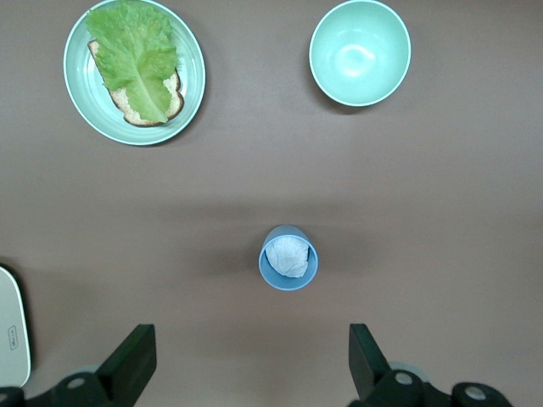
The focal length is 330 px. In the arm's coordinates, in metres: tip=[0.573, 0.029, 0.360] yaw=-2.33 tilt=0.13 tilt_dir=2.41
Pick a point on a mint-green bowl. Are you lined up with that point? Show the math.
Mint-green bowl: pixel (361, 42)
Spot straight below the gripper: (266, 196)
Gap right in the image ≈ 0.141 m
Gap up in the image ≈ 0.223 m
Image right, in the arm's axes = (cos(yaw), sin(yaw)) = (cos(-2.33), sin(-2.33)) = (-0.688, -0.725)
Image up, in the arm's axes = (-sin(yaw), cos(yaw)) = (0.725, -0.688)
Move = gap right × image right + gap up × image up = 0.141 × (-0.688, -0.725) + 0.223 × (0.725, -0.688) = (0.065, -0.256) m
New position = tip + move = (0.573, 0.029) + (0.065, -0.256) = (0.638, -0.227) m
Distance to move = √(0.065² + (-0.256)²) = 0.264 m
Lined up (within 0.02 m)? 0.264 ≥ 0.02, so no
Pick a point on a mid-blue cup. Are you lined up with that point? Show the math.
Mid-blue cup: pixel (280, 281)
Spot straight below the gripper: (266, 196)
Gap right in the image ≈ 0.018 m
Gap up in the image ≈ -0.109 m
Image right, in the arm's axes = (cos(yaw), sin(yaw)) = (cos(-2.33), sin(-2.33)) = (-0.688, -0.725)
Image up, in the arm's axes = (-sin(yaw), cos(yaw)) = (0.725, -0.688)
Move = gap right × image right + gap up × image up = 0.018 × (-0.688, -0.725) + (-0.109) × (0.725, -0.688) = (-0.091, 0.062) m
New position = tip + move = (0.573, 0.029) + (-0.091, 0.062) = (0.482, 0.091) m
Distance to move = √((-0.091)² + 0.062²) = 0.110 m
Lined up (within 0.02 m)? 0.110 ≥ 0.02, so no
